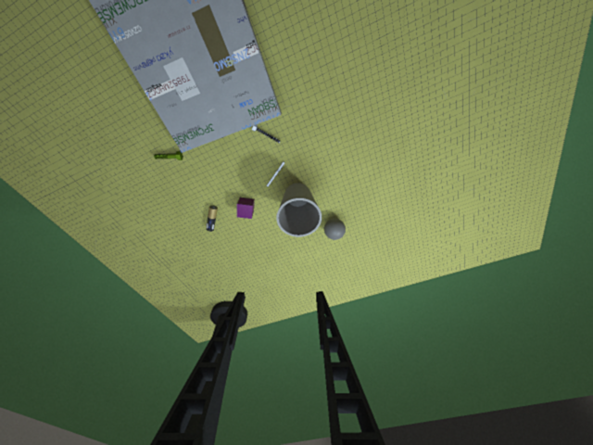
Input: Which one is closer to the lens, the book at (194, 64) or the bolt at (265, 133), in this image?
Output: The book, it seems.
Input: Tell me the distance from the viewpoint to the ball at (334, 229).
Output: About 39.7 centimeters.
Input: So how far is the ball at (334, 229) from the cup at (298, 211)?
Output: Best guess: 7.1 centimeters.
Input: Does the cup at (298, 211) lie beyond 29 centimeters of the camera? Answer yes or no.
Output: yes
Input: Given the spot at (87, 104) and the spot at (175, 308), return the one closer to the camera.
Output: It's the spot at (87, 104).
